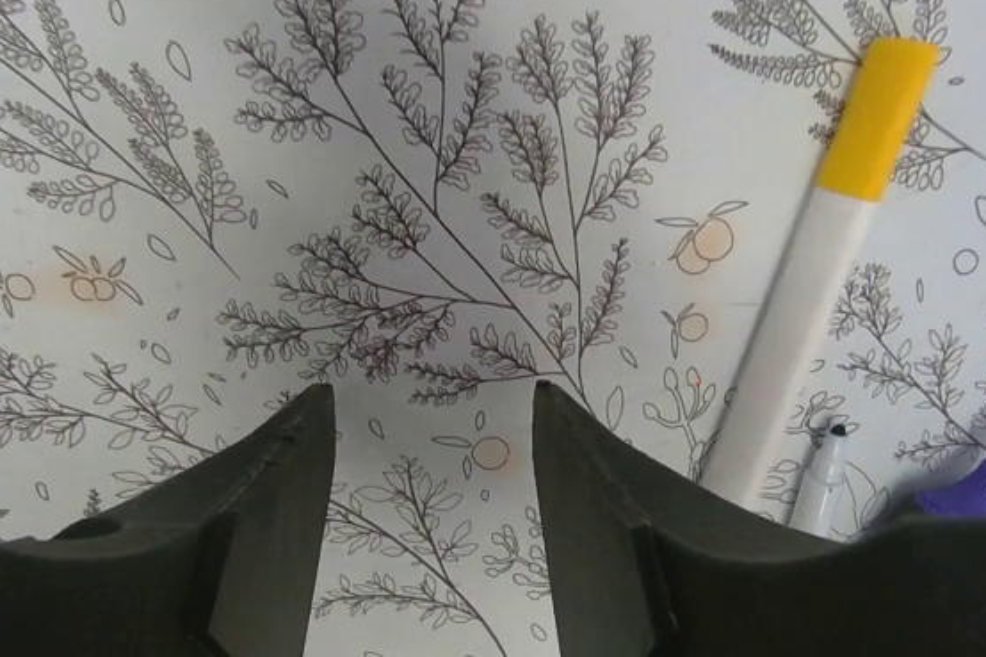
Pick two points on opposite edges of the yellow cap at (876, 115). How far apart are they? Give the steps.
Actual size ≈ 1.3 cm
Edges: (847, 104), (909, 128)
Size in pixels = √((909 − 847)² + (128 − 104)²) = 66 px
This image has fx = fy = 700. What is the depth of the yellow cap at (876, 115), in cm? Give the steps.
Distance from the camera = focal length × actual size / size in pixels = 700 × 1.3 / 66 = 13.8 cm
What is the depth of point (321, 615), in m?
0.18
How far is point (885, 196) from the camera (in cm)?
14.9
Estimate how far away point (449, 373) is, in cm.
15.7
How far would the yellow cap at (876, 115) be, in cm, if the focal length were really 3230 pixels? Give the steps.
Distance from the camera = focal length × actual size / size in pixels = 3230 × 1.3 / 66 = 63.6 cm
